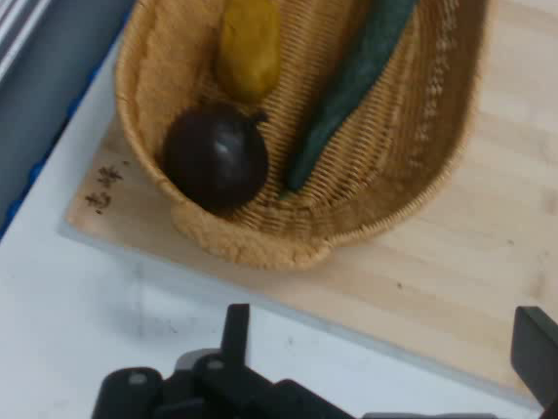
Note to self: check how much farther point [487, 314] is from the camera than the basket @ [212, 240]. I need it in centimetres.
8.1
Estimate the distance between the camera and the onion @ [216, 157]. I need it in centimetres.
41.6
Is the distance from the camera to point [334, 384] greater than the distance to point [504, 76]? Return a boolean.
False
Work out how far the potato @ [249, 43] is from the camera's viewpoint. I need it in centimetres.
45.7
What's the distance to point [526, 158] from the camera position, in centimetres?
50.1
